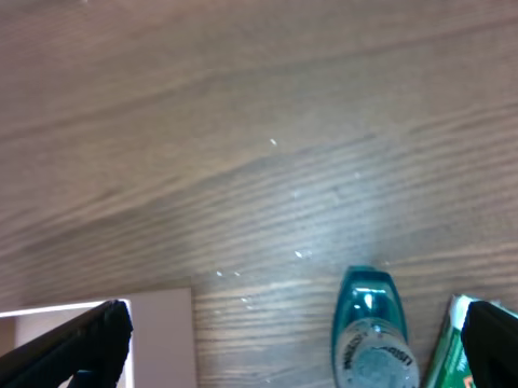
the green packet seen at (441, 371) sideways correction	12 cm to the right
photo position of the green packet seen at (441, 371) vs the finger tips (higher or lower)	lower
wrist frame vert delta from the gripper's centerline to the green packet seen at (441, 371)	17 cm down
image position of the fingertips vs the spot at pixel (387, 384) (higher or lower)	higher
